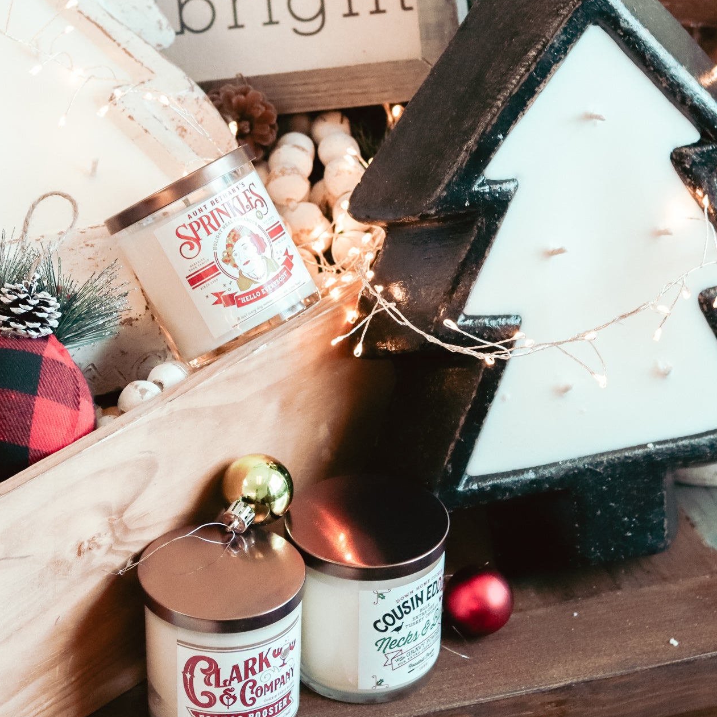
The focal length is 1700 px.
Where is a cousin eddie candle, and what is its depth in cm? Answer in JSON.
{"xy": [370, 585], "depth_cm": 89.0}
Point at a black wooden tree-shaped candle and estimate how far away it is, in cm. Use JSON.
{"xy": [570, 251], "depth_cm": 93.3}
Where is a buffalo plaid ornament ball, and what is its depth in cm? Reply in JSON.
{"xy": [1, 407], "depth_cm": 85.5}
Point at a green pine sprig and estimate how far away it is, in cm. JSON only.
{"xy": [22, 266], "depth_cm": 93.4}
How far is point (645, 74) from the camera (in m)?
0.92
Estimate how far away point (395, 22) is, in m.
1.14
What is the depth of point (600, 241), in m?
0.93
